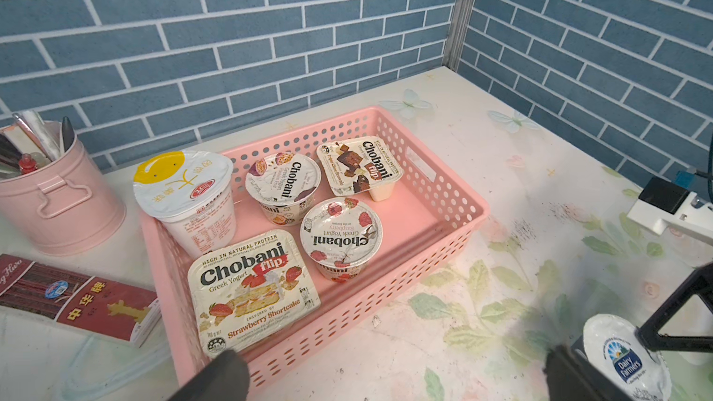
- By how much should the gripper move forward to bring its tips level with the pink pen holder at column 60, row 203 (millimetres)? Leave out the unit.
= 221
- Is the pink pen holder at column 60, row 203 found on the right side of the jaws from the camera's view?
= no
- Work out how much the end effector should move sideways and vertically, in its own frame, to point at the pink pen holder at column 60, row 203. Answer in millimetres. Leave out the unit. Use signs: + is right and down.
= (-355, 87)
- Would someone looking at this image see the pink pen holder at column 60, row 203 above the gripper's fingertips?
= yes
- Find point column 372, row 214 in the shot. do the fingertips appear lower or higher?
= lower
